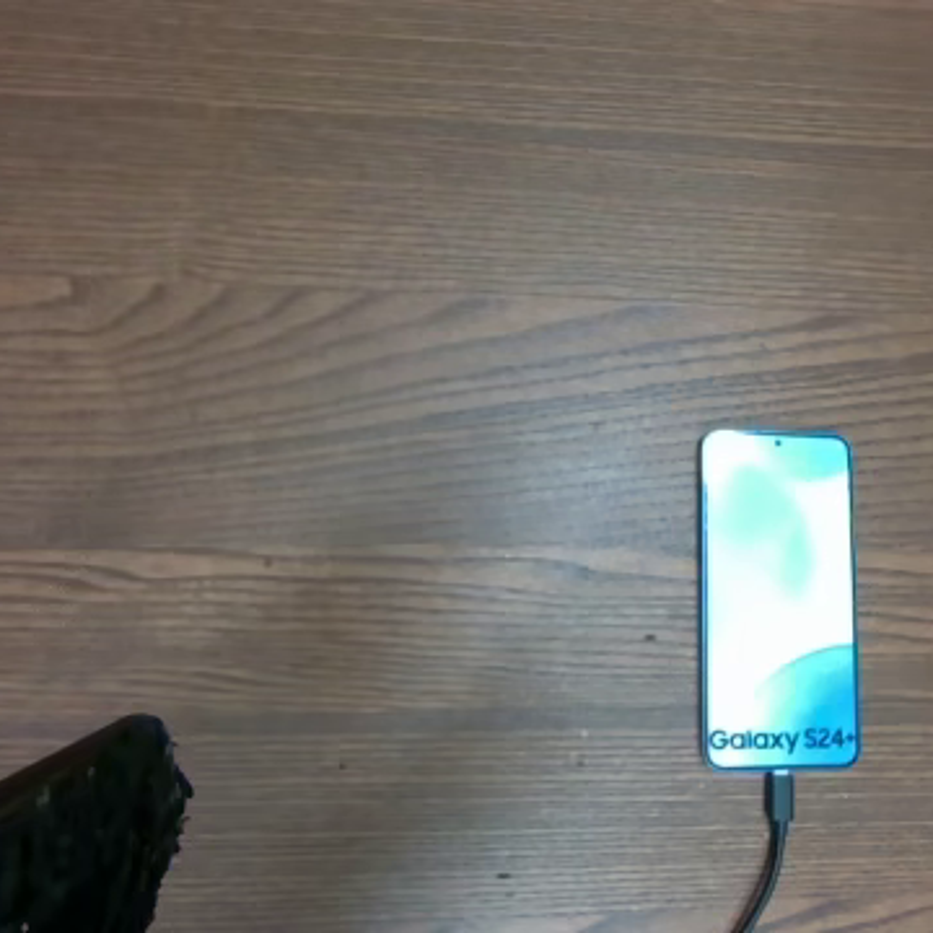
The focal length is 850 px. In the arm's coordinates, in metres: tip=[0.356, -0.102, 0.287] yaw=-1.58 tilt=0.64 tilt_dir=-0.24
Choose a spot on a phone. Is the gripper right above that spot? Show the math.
Phone: at (776, 475)
Spot straight below the gripper: (476, 647)
Error right in the image ≈ 0.141 m
Error up in the image ≈ 0.082 m
Image right, in the arm's axes = (cos(yaw), sin(yaw)) = (cos(-1.58), sin(-1.58)) = (-0.009, -1.000)
Image up, in the arm's axes = (-sin(yaw), cos(yaw)) = (1.000, -0.009)
Move = error right × image right + error up × image up = 0.141 × (-0.009, -1.000) + 0.082 × (1.000, -0.009) = (0.081, -0.142) m
New position = tip + move = (0.356, -0.102) + (0.081, -0.142) = (0.437, -0.244) m
Distance to move = √(0.081² + (-0.142)²) = 0.163 m
Lined up (within 0.02 m)? 0.163 ≥ 0.02, so no
